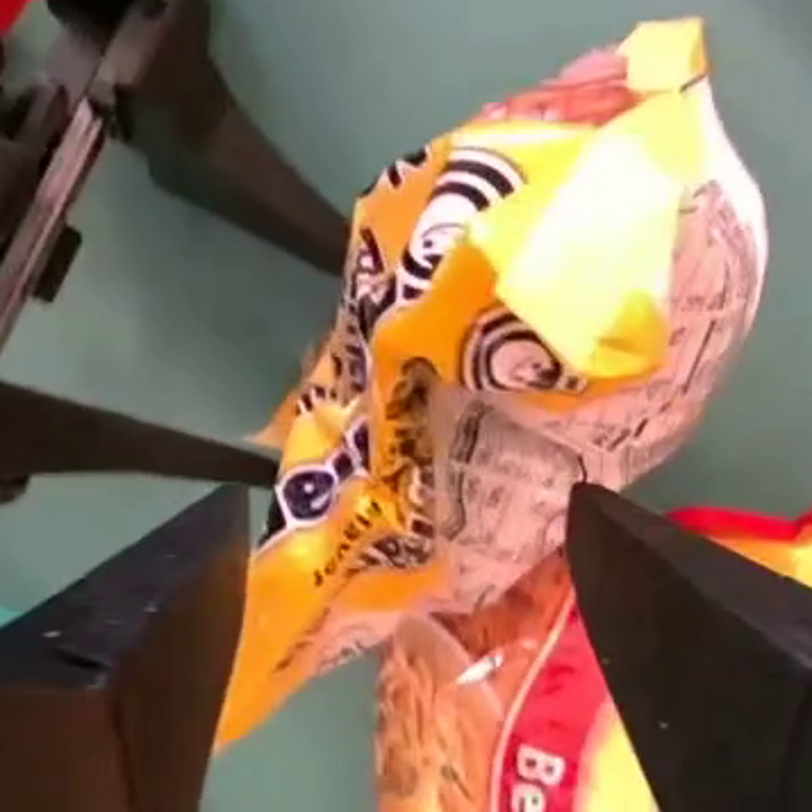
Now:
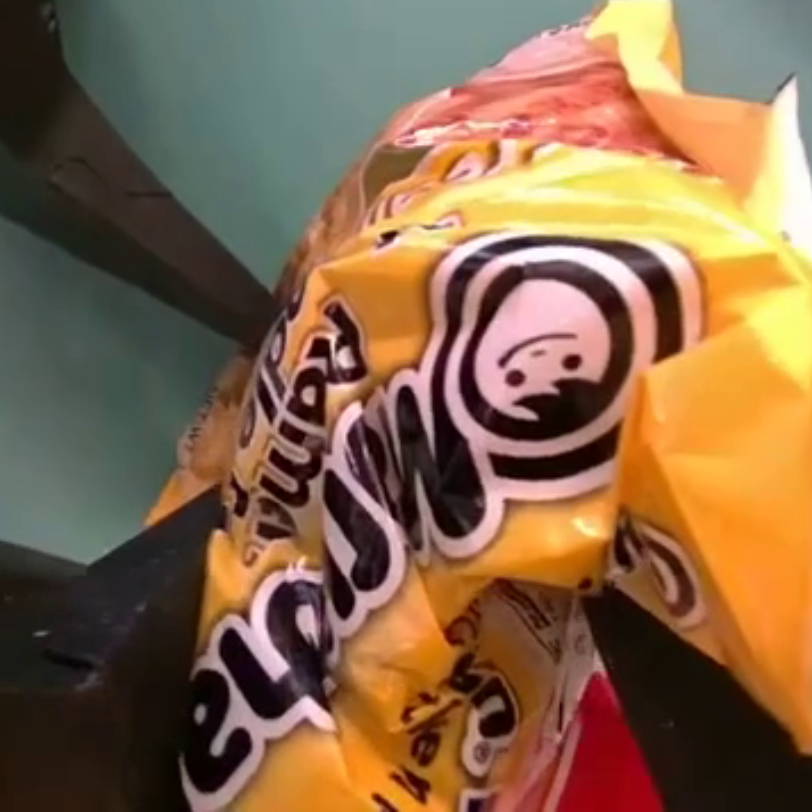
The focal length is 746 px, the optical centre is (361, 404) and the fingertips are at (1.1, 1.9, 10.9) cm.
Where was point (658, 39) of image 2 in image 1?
[685, 54]
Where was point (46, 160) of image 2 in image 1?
[212, 151]
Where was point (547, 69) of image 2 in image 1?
[586, 77]
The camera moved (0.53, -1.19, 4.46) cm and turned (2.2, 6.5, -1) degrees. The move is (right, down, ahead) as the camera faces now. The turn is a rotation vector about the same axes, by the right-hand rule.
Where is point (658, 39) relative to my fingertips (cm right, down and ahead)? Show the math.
Same point in image 1: (685, 54)
Lens distortion: small
Corrected for the turn = (685, 54) rotated by (-2.2, -6.5, 1) degrees = (590, 106)
Shift in x = 590 - 658 = -68 px
Pixels from centre = 590 - 361 = 229 px
Depth = (focal length * move right - pixels from centre * move ahead) / shift = (746 * 0.53 - 229 * 4.46) / (-68) = (395.38 - 1021.34) / (-68) = -625.96 / (-68) = 9.2 cm
Right of the camera = (x - centre x) * depth / focal length = (658 - 361) * 9.2 / 746 = 3.7 cm
Down from the camera = (y - centre y) * depth / focal length = (39 - 404) * 9.2 / 746 = -4.5 cm
Offset = (right, down, depth) - fingertips = (3.7, -4.5, 9.2) - (1.1, 1.9, 10.9) = (2.6, -6.4, -1.7) cm
Would closing now pinch that exact spot? no
